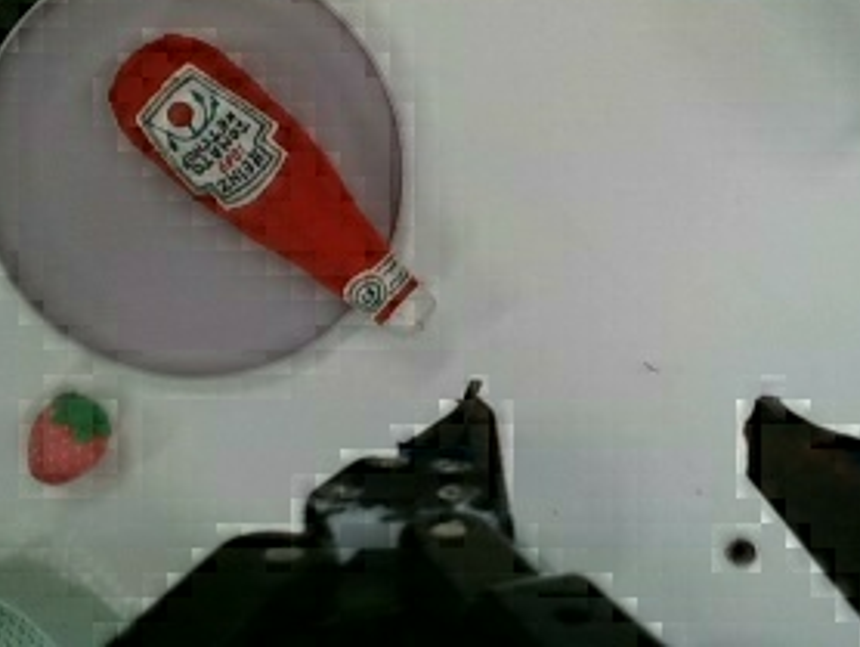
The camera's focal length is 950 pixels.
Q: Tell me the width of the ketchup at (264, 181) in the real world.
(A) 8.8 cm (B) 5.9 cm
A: (B) 5.9 cm
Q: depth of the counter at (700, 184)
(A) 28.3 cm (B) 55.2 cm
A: (B) 55.2 cm
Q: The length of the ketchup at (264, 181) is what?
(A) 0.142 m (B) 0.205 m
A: (B) 0.205 m
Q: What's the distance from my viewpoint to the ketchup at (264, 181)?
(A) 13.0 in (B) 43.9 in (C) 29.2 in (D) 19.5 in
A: (D) 19.5 in
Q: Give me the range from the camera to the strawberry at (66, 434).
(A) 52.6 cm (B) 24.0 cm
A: (A) 52.6 cm
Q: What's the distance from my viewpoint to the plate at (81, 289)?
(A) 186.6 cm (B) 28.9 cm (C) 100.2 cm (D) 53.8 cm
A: (D) 53.8 cm
